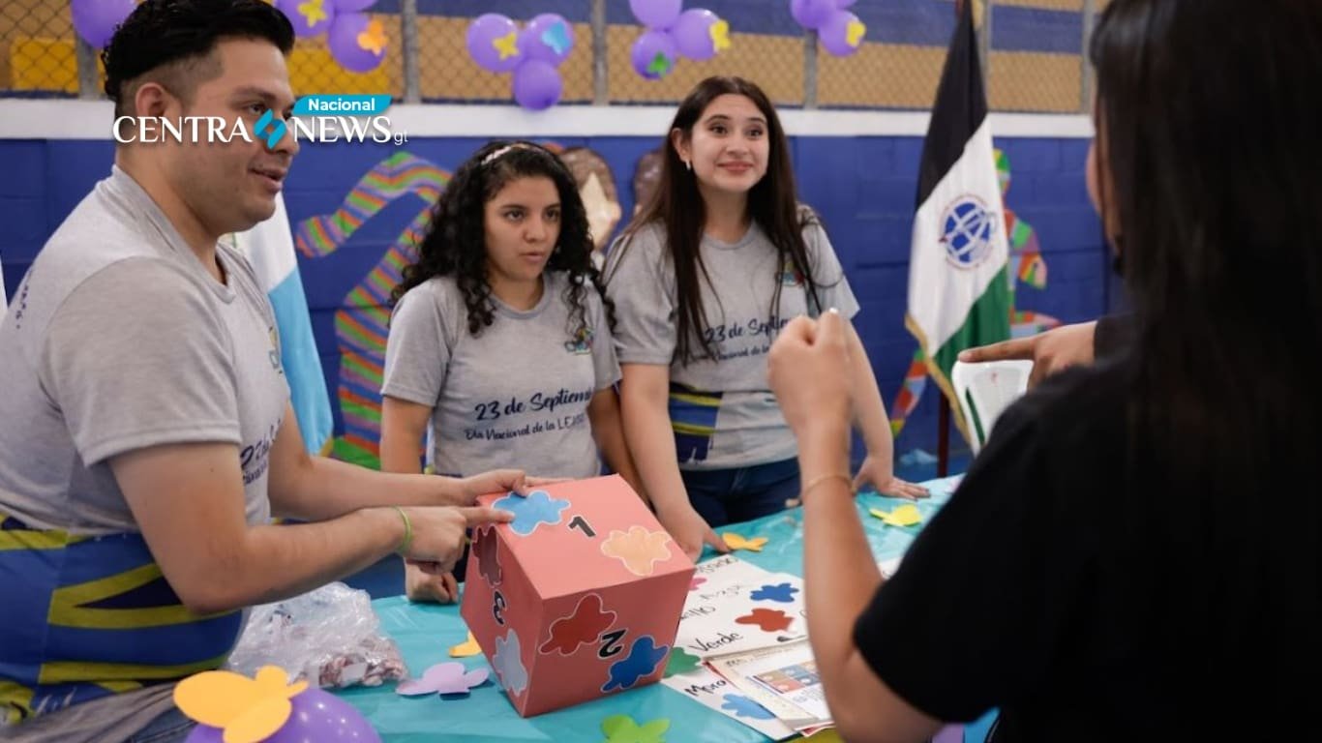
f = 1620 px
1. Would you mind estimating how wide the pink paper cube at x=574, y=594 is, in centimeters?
29.3 cm
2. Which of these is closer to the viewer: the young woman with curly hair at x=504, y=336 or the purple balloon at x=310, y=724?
The purple balloon
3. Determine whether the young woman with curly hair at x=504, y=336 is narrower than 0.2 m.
No
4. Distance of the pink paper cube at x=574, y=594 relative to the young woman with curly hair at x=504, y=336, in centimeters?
91.8 cm
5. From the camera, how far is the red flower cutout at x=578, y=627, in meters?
2.103 m
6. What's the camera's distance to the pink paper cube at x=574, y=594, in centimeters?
206.1 cm
